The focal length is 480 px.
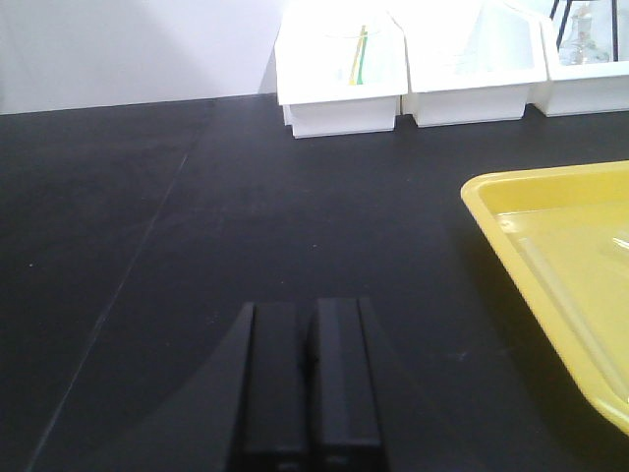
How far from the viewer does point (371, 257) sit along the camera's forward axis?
393 millimetres

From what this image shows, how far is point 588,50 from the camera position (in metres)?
0.641

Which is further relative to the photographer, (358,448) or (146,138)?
(146,138)

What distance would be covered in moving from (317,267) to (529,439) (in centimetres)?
18.7

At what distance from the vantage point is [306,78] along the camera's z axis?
2.475 ft

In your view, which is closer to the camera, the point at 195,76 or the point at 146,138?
the point at 146,138

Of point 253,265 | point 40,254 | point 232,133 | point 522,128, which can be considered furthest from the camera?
point 232,133

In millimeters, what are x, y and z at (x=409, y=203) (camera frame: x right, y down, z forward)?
(100, -11, 460)

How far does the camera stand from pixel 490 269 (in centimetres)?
36.5

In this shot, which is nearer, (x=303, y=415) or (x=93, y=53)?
(x=303, y=415)

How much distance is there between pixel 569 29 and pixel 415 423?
0.696m

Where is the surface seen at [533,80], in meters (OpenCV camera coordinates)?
(0.262, -0.153, 0.559)

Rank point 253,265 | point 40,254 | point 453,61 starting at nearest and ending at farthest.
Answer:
point 253,265
point 40,254
point 453,61

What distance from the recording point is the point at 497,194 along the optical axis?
419mm

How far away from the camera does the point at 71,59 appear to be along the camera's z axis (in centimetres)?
77.1

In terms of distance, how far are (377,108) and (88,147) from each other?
0.391 meters

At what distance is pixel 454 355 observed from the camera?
0.299m

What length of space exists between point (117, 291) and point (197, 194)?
15.9 centimetres

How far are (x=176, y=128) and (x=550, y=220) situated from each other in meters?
0.499

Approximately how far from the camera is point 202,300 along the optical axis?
1.203 feet

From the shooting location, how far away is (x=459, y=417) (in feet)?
0.864

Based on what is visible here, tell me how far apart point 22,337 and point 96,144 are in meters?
0.378

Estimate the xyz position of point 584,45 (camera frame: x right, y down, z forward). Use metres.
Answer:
(0.365, -0.220, 0.638)
